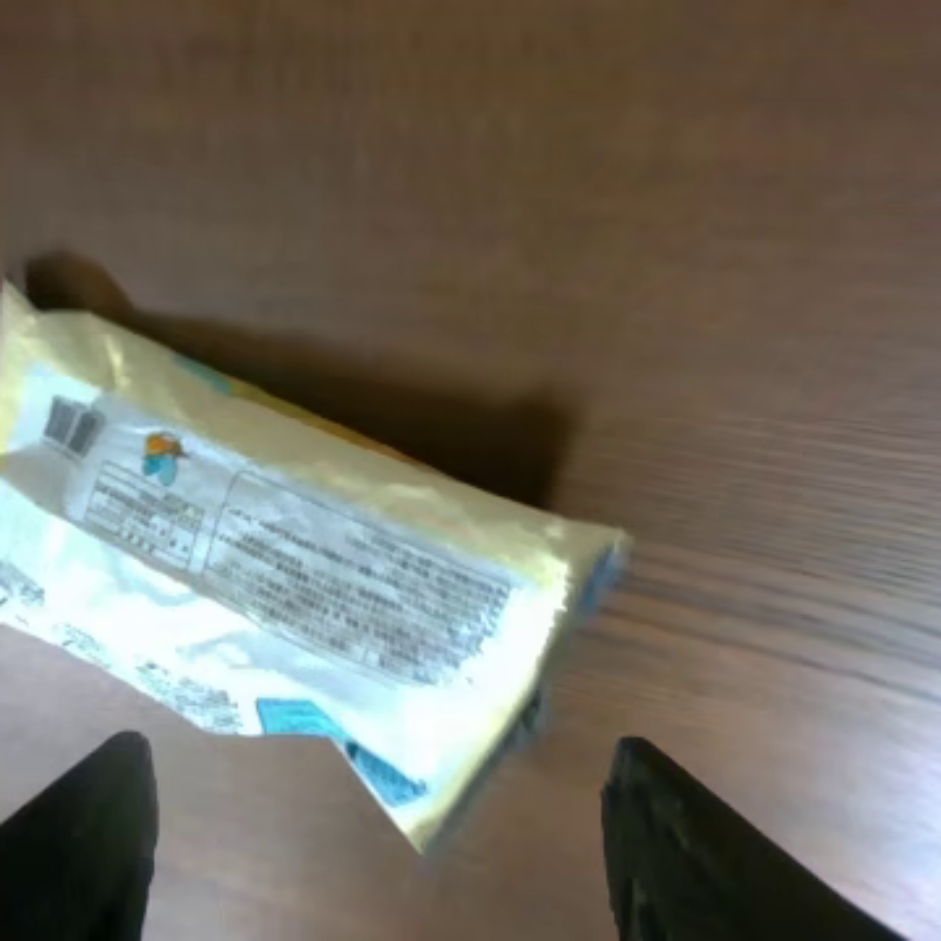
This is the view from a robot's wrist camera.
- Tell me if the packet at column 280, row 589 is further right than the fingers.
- no
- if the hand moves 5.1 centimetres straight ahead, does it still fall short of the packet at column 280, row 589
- yes
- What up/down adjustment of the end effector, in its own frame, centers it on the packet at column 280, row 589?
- down 5.7 centimetres
